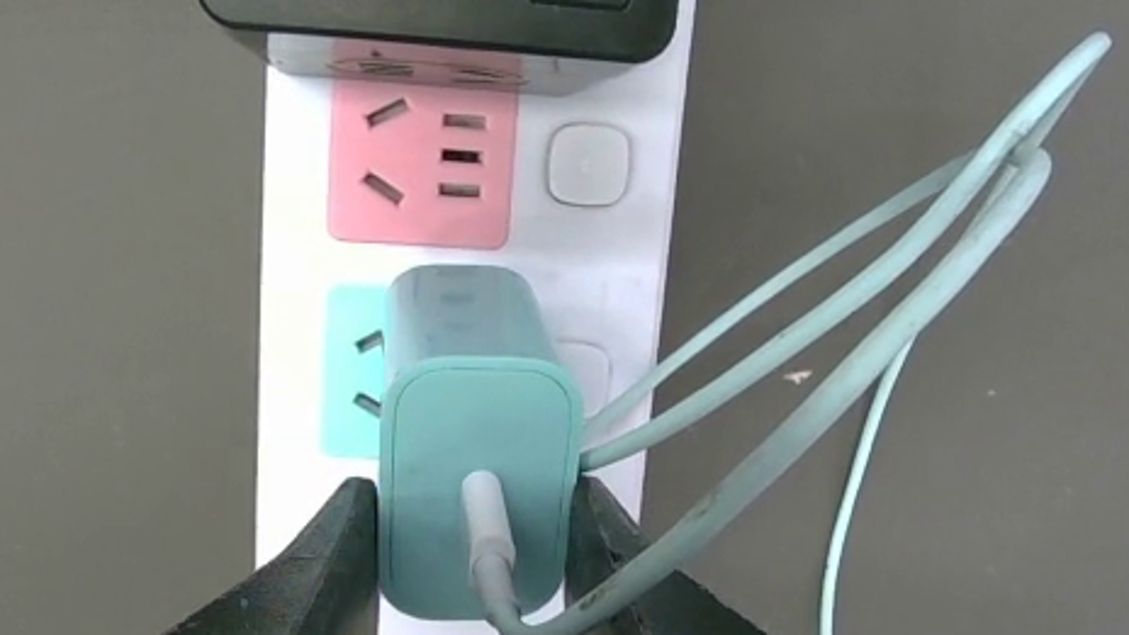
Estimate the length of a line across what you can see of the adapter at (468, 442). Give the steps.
True size ≈ 2.7 cm
Edge pixels: (383, 442), (580, 442)
Apparent size = 580 - 383 = 197 px
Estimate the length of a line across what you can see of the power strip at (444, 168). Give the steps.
True size ≈ 7.7 cm
Edge pixels: (265, 149), (671, 194)
Apparent size = √((671 - 265)² + (194 - 149)²) = 408 px
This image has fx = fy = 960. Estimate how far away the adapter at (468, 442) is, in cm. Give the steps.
Distance = focal length × true size / apparent size = 960 × 2.7 / 197 = 13.2 cm
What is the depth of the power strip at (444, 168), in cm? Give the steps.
Distance = focal length × true size / apparent size = 960 × 7.7 / 408 = 18.1 cm
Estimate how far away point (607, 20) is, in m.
0.117
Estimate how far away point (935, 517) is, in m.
0.243
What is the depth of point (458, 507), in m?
0.134
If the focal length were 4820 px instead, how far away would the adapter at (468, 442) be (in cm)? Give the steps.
Distance = focal length × true size / apparent size = 4820 × 2.7 / 197 = 66.1 cm
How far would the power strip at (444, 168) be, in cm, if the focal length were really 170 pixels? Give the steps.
Distance = focal length × true size / apparent size = 170 × 7.7 / 408 = 3.2 cm
